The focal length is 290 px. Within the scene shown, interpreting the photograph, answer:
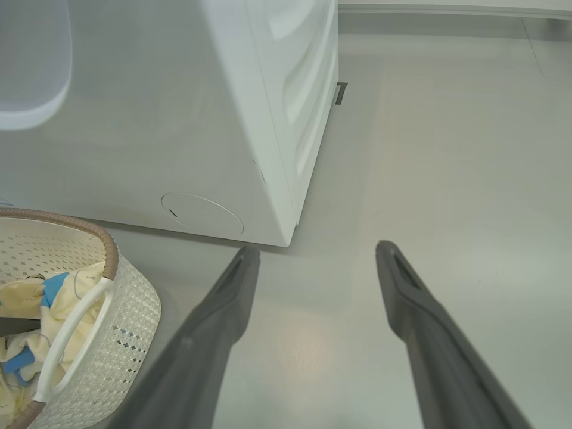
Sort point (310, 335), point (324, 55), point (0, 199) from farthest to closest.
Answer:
1. point (0, 199)
2. point (324, 55)
3. point (310, 335)

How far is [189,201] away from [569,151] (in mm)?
608

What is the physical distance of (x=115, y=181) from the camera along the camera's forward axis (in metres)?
0.362

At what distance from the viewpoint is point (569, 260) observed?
35.6 cm

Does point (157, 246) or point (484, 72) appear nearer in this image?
point (157, 246)

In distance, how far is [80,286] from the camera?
0.367m

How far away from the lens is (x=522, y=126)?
49.8cm

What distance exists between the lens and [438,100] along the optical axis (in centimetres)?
57.0

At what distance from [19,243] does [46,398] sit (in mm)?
269

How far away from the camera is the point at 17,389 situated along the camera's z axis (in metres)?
0.341

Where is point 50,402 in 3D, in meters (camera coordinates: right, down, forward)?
(-0.185, 0.148, 0.245)

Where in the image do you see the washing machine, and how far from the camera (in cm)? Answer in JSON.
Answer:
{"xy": [146, 120], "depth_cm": 25.3}

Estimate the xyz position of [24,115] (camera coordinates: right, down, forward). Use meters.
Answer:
(-0.263, -0.099, 0.318)

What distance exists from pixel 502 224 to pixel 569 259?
0.304 ft

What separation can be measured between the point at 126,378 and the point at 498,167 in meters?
0.600

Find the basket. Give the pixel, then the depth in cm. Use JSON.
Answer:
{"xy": [129, 322], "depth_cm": 33.2}

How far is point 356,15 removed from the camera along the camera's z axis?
767mm

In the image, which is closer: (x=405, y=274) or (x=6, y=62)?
(x=405, y=274)

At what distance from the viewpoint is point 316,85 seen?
41.9 cm
